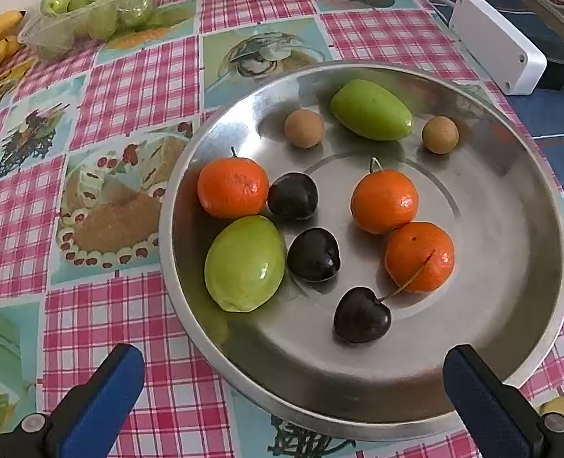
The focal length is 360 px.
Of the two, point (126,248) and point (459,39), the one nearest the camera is point (126,248).
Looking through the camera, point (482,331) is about 16.3 cm away.
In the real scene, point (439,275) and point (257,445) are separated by 12.2 cm, point to point.
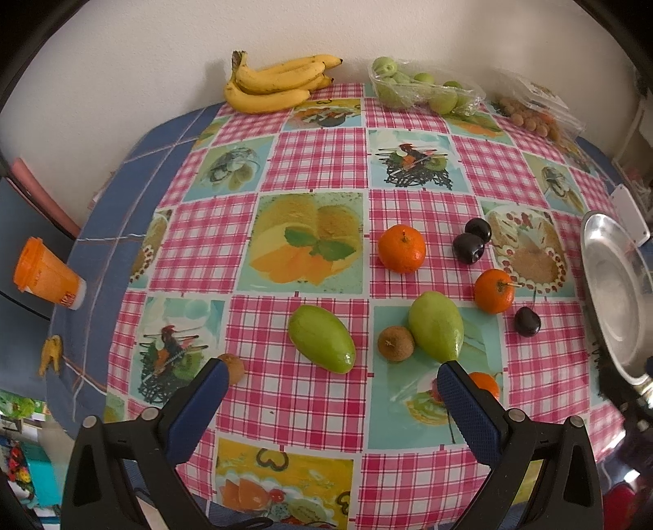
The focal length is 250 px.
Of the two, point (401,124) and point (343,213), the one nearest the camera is point (343,213).
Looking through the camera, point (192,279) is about 22.8 cm away.
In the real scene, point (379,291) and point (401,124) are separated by 25.6 cm, point to point.
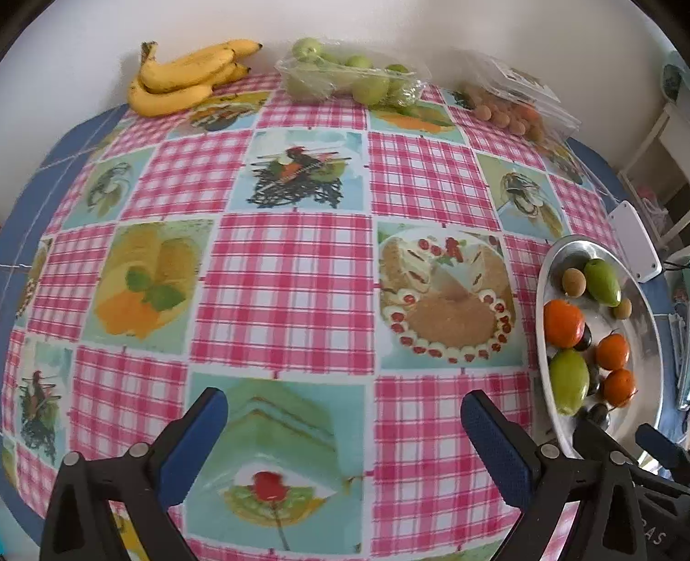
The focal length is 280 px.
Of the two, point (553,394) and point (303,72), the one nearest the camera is point (553,394).
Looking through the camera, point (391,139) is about 27.1 cm away.
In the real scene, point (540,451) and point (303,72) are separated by 35.8 cm, point to point.
